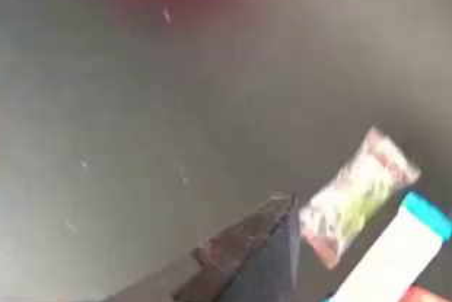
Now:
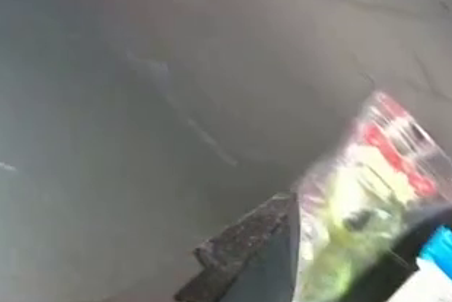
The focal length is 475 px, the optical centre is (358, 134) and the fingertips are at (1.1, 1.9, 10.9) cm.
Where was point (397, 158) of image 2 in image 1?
[383, 161]
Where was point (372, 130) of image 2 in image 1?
[370, 147]
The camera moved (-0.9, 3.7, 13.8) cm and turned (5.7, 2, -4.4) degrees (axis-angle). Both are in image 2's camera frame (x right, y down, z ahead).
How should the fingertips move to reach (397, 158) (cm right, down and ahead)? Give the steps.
Match in image 1: (383, 161)
Lens distortion: small
Corrected for the turn = (383, 161) rotated by (-5.7, -2, 4.4) degrees = (363, 210)
Parallax in y = 210 - 158 = 52 px
Pixels from centre = 210 - 134 = 76 px
Depth = (focal length × move down - pixels from centre × move ahead) / parallax = (475 × 3.7 - 76 × 13.8) / 52 = (1757.5 - 1048.8) / 52 = 708.7 / 52 = 13.6 cm
Right of the camera = (x - centre x) × depth / focal length = (397 - 358) × 13.6 / 475 = 1.1 cm
Down from the camera = (y - centre y) × depth / focal length = (158 - 134) × 13.6 / 475 = 0.7 cm
From the fingertips = (right, down, depth) - fingertips = (1.1, 0.7, 13.6) - (1.1, 1.9, 10.9) = (0.0, -1.2, 2.7) cm
Would the fingertips close on that exact spot? no
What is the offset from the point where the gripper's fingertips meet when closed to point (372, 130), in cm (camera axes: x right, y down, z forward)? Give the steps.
Match in image 1: (370, 147)
Lens distortion: small
Corrected for the turn = (370, 147) rotated by (-5.7, -2, 4.4) degrees = (351, 195)
Parallax in y = 195 - 130 = 65 px
Pixels from centre = 195 - 134 = 61 px
Depth = (focal length × move down - pixels from centre × move ahead) / parallax = (475 × 3.7 - 61 × 13.8) / 65 = (1757.5 - 841.8) / 65 = 915.7 / 65 = 14.1 cm
Right of the camera = (x - centre x) × depth / focal length = (372 - 358) × 14.1 / 475 = 0.4 cm
Down from the camera = (y - centre y) × depth / focal length = (130 - 134) × 14.1 / 475 = -0.1 cm
From the fingertips = (right, down, depth) - fingertips = (0.4, -0.1, 14.1) - (1.1, 1.9, 10.9) = (-0.7, -2.0, 3.2) cm
Would the fingertips close on that exact spot? no
